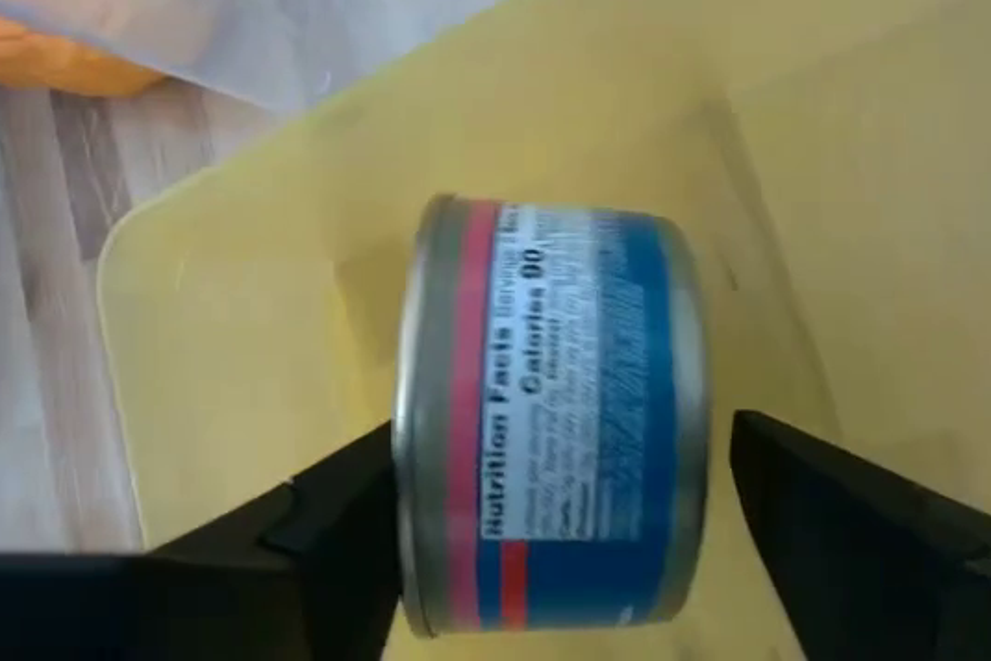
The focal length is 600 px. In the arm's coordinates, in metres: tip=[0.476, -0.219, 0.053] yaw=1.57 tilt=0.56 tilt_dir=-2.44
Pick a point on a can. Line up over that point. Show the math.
Can: pixel (552, 430)
Going straight down, the gripper lands at: (583, 433)
Offset right in the image ~ 0.004 m
Offset up in the image ~ 0.003 m
Image right, in the arm's axes = (cos(yaw), sin(yaw)) = (cos(1.57), sin(1.57)) = (0.001, 1.000)
Image up, in the arm's axes = (-sin(yaw), cos(yaw)) = (-1.000, 0.001)
Move = offset right * image right + offset up * image up = 0.004 * (0.001, 1.000) + 0.003 * (-1.000, 0.001) = (-0.003, 0.004) m
Target = tip + move = (0.476, -0.219) + (-0.003, 0.004) = (0.473, -0.215) m
Length of the move = sqrt((-0.003)**2 + 0.004**2) = 0.005 m
Lined up before the move (within 0.02 m)? 0.005 < 0.02, so yes
